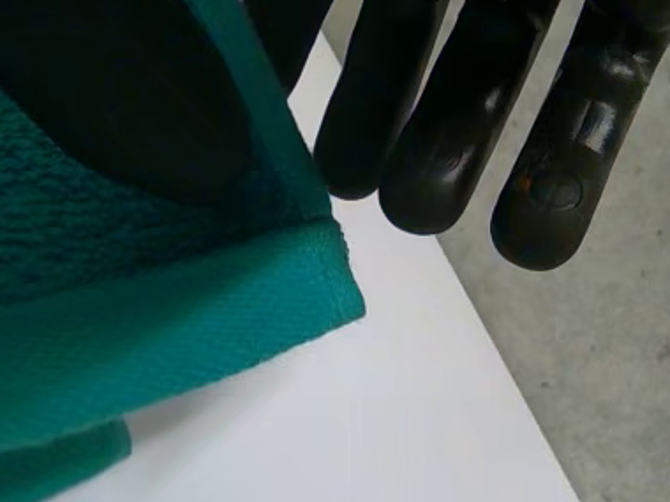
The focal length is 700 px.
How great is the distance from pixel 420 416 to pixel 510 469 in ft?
0.38

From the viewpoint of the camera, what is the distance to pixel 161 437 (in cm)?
18.9

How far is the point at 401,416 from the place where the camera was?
322 mm

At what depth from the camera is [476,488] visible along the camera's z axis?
1.181ft

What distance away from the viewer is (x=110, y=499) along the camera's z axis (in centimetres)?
16.5

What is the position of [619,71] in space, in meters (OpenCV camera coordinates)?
(0.047, -0.030, 0.114)

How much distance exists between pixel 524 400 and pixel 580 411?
41mm

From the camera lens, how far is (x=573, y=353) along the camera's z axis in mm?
509

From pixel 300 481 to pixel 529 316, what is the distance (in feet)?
1.07

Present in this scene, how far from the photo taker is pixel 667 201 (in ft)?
1.54

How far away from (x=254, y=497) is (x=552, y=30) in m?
0.39

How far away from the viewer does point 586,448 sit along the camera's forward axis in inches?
20.35

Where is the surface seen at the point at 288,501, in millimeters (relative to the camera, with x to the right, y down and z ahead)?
(-15, 80, 221)

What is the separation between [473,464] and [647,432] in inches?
7.73

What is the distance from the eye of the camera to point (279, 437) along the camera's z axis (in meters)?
0.23

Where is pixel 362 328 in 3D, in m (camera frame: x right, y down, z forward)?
(0.013, 0.037, 0.332)

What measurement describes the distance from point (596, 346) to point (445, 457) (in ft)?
0.69

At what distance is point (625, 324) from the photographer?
493mm
